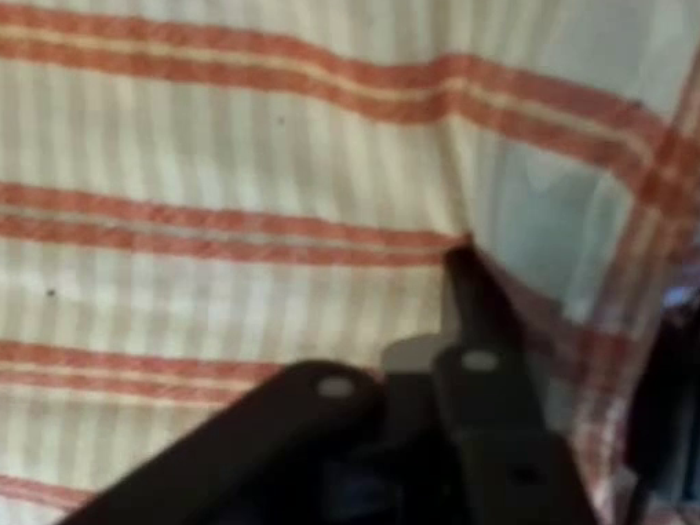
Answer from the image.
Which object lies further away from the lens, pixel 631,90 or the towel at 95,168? Seen from the camera, of pixel 631,90 and the towel at 95,168 the further one is the towel at 95,168.
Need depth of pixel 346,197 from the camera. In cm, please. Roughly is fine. From the look of it, pixel 346,197 is 15 centimetres from the camera.
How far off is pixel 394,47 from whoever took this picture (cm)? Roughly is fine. Looking through the camera, pixel 394,47 is about 14 centimetres away.
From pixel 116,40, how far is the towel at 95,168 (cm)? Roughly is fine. Pixel 116,40 and the towel at 95,168 are 2 centimetres apart.
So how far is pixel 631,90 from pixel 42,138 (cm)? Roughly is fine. The distance separating pixel 631,90 and pixel 42,138 is roughly 9 centimetres.
